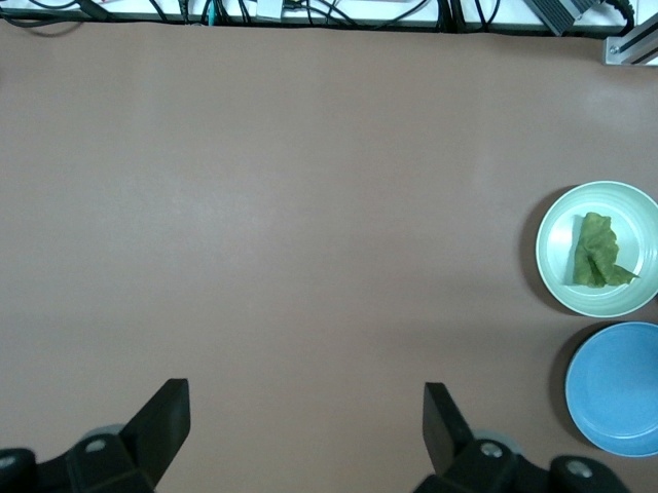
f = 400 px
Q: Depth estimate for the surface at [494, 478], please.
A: Roughly 9.4 cm from the viewpoint.
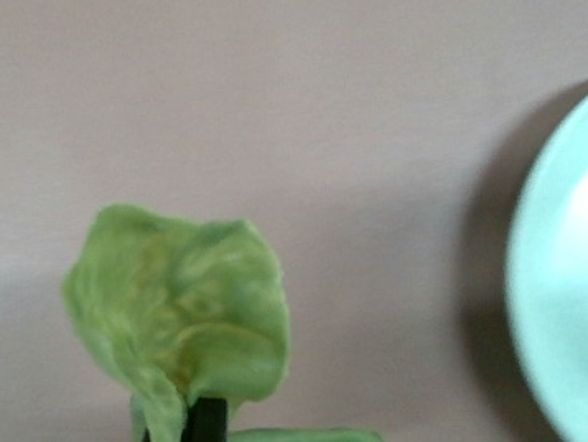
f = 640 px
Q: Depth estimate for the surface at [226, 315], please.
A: Roughly 14.5 cm from the viewpoint.
